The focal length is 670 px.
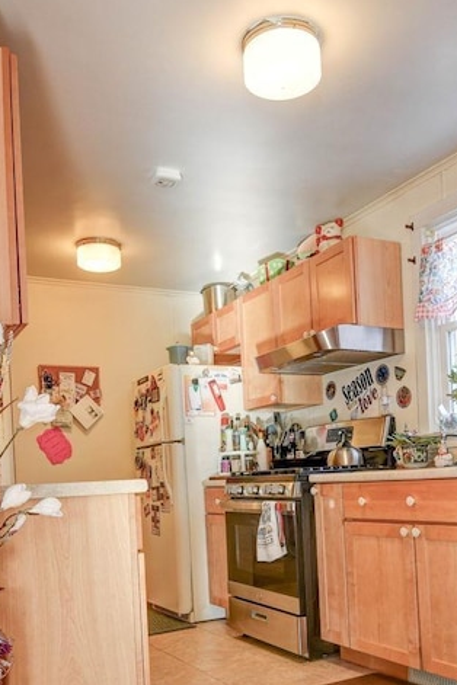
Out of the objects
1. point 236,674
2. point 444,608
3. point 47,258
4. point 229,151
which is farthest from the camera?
point 47,258

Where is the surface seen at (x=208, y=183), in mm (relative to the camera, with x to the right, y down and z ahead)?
(-98, -775, 3684)

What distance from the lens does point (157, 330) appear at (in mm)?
5356

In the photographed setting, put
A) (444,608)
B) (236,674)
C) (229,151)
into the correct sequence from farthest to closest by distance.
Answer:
(229,151), (236,674), (444,608)

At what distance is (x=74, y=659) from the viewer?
1.70 m

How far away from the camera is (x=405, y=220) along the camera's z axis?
3732 millimetres

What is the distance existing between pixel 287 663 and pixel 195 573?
4.09 feet

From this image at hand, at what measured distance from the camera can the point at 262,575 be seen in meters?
3.34

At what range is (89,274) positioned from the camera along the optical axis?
16.4 feet

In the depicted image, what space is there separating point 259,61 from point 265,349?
73.8 inches

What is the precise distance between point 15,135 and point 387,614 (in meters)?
2.15

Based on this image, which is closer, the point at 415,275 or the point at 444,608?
the point at 444,608

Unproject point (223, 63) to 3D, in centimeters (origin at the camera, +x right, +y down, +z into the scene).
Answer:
(-2, -100, 274)

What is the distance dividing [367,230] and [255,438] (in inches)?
59.3

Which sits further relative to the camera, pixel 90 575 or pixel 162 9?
pixel 162 9

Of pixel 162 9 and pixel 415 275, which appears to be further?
pixel 415 275

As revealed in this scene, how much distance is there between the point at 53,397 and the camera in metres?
4.98

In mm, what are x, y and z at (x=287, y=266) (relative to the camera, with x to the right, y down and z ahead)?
(355, -416, 4157)

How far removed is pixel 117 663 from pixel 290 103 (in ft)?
7.62

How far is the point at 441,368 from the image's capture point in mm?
3399

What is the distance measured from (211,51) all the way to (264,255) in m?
2.18

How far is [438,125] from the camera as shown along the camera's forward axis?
322 centimetres

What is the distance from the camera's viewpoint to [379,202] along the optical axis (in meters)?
3.95
